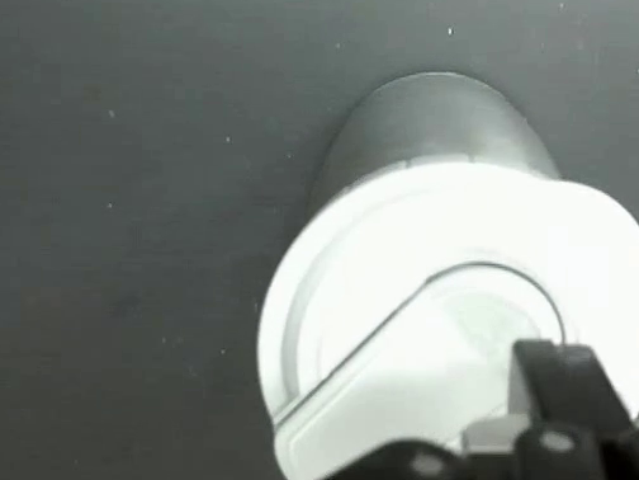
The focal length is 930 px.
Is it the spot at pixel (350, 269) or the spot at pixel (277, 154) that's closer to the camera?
the spot at pixel (350, 269)
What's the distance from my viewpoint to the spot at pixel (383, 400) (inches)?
Estimated at 7.6 inches.
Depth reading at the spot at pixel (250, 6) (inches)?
Roughly 16.6 inches.
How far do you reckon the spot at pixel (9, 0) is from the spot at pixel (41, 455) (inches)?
About 8.8 inches, straight-line.
